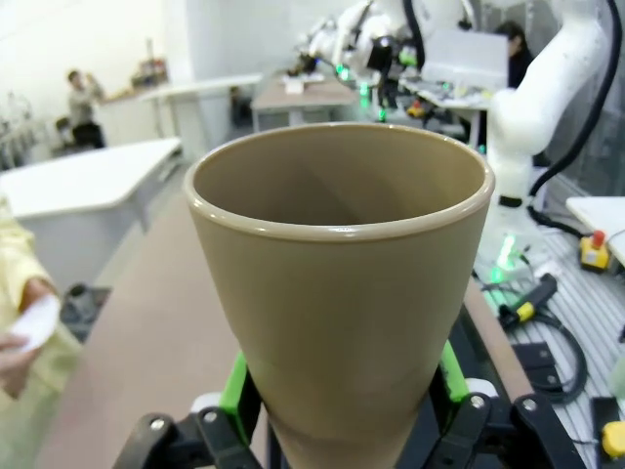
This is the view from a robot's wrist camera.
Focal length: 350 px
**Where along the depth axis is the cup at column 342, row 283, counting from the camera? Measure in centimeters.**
Approximately 6.4 centimeters.

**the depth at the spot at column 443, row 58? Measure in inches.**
I'd estimate 75.2 inches.

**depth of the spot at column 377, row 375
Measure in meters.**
I'd say 0.081 meters.

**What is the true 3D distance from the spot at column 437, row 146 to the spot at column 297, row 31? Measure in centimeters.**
About 469.2 centimeters, straight-line.

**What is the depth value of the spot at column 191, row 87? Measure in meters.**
The camera is 2.953 meters from the spot at column 191, row 87.

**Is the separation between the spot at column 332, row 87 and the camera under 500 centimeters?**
Yes

